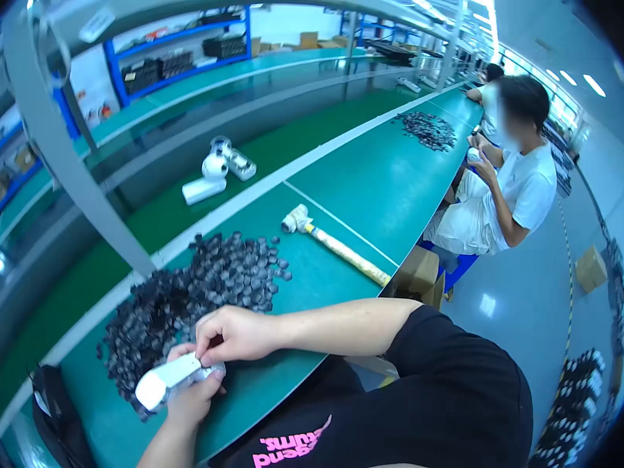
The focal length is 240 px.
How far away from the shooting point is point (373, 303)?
0.358 meters

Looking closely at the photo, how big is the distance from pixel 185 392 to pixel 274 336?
0.138 meters

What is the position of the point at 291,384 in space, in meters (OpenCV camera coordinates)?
(-0.031, 0.249, 0.339)

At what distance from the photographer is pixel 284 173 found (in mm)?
616

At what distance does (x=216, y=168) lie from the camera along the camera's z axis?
1.643 ft

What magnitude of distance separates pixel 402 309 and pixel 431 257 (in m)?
0.876

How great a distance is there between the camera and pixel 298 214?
50.1cm

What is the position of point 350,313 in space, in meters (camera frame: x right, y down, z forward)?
(0.058, 0.117, 0.335)

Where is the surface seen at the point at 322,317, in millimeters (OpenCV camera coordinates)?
(16, 116, 319)

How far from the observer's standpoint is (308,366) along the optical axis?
0.365 m

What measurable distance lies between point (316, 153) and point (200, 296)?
495mm

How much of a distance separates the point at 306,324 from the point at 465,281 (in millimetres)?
1374

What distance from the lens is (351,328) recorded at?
1.063 ft

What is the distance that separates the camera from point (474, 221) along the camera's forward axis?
36.27 inches

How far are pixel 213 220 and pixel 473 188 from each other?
129.2 cm

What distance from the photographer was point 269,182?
593 mm

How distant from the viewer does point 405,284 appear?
114.0 centimetres

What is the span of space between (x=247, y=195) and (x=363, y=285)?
343 mm
